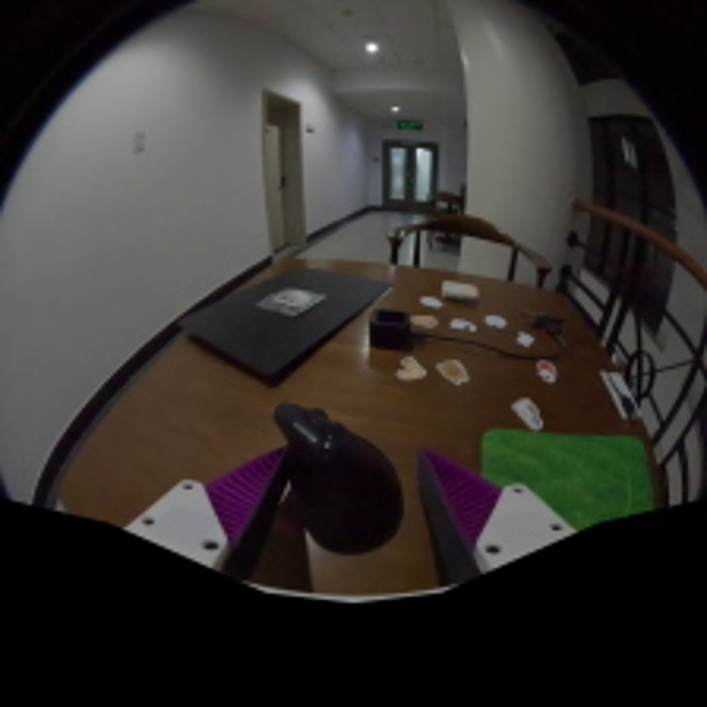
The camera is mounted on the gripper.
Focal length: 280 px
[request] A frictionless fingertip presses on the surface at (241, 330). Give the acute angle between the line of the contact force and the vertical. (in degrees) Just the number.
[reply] 0
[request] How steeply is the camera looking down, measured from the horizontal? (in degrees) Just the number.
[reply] 36
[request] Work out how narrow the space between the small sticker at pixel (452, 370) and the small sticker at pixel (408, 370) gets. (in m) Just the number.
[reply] 0.017
